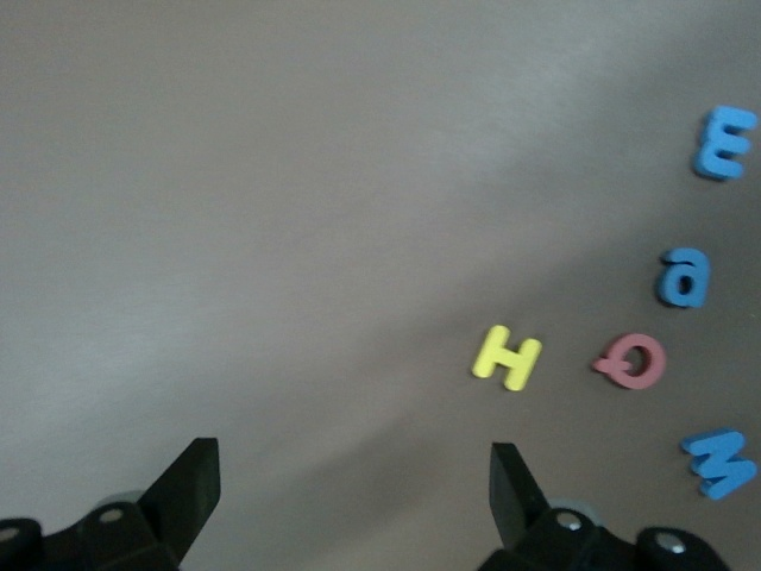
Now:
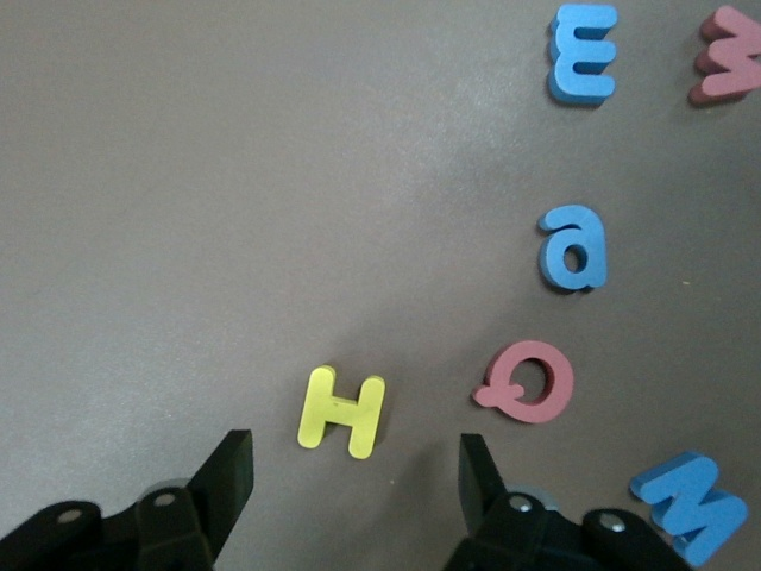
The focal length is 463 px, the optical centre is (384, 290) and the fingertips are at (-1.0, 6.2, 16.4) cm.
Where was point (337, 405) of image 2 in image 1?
[505, 353]
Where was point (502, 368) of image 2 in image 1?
[617, 349]
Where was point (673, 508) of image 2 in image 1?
[708, 461]
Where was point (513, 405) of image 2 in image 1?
[619, 374]
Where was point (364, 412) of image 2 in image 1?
[522, 360]
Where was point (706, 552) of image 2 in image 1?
[722, 493]
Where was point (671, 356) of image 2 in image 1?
[734, 361]
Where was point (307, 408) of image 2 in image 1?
[483, 351]
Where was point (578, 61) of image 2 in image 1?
[720, 148]
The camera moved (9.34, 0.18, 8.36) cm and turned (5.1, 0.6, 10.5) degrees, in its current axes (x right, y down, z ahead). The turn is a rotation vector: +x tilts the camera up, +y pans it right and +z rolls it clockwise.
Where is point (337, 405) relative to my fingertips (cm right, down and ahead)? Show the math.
Same point in image 1: (505, 353)
Lens distortion: small
With the camera's turn undone = (505, 353) rotated by (-5.1, -0.6, -10.5) degrees = (515, 372)
Shift in x = 515 - 337 = 178 px
Pixels from centre = 515 - 384 = 131 px
Depth = (focal length × move right - pixels from centre × move ahead) / shift = (463 × 9.34 - 131 × 8.36) / 178 = (4324.42 - 1095.16) / 178 = 3229.26 / 178 = 18.1 cm
Right of the camera = (x - centre x) × depth / focal length = (337 - 384) × 18.1 / 463 = -1.8 cm
Down from the camera = (y - centre y) × depth / focal length = (405 - 290) × 18.1 / 463 = 4.5 cm
Offset = (right, down, depth) - fingertips = (-1.8, 4.5, 18.1) - (-1.0, 6.2, 16.4) = (-0.8, -1.7, 1.7) cm
Between the fingers? no
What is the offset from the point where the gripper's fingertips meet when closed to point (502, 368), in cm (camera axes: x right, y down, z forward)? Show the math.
Same point in image 1: (617, 349)
Lens distortion: small
With the camera's turn undone = (617, 349) rotated by (-5.1, -0.6, -10.5) degrees = (624, 347)
Shift in x = 624 - 502 = 122 px
Pixels from centre = 624 - 384 = 240 px
Depth = (focal length × move right - pixels from centre × move ahead) / shift = (463 × 9.34 - 240 × 8.36) / 122 = (4324.42 - 2006.4) / 122 = 2318.02 / 122 = 19.0 cm
Right of the camera = (x - centre x) × depth / focal length = (502 - 384) × 19.0 / 463 = 4.8 cm
Down from the camera = (y - centre y) × depth / focal length = (368 - 290) × 19.0 / 463 = 3.2 cm
Offset = (right, down, depth) - fingertips = (4.8, 3.2, 19.0) - (-1.0, 6.2, 16.4) = (5.8, -3.0, 2.6) cm
Between the fingers? no
